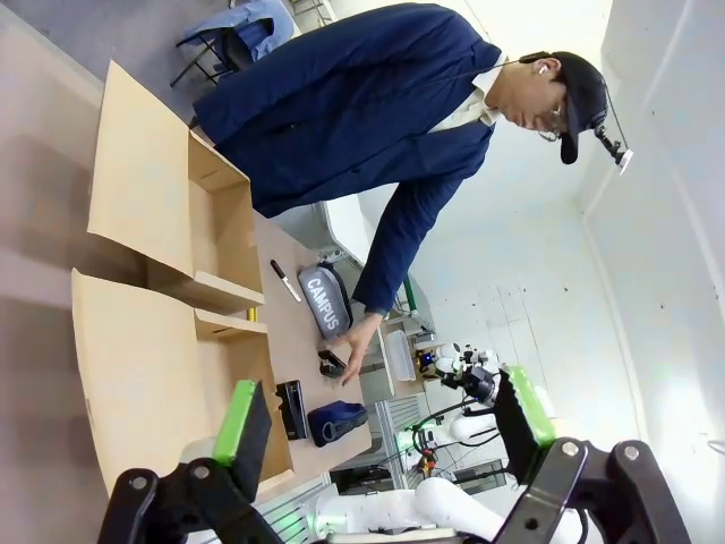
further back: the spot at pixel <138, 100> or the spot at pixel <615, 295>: spot at pixel <615, 295>
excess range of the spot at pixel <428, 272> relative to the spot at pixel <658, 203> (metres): 1.55
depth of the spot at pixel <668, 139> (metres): 1.99
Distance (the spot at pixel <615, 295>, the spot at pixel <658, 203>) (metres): 1.17
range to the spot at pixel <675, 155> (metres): 1.97
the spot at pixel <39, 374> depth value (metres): 0.31
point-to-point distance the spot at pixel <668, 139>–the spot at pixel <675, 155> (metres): 0.11
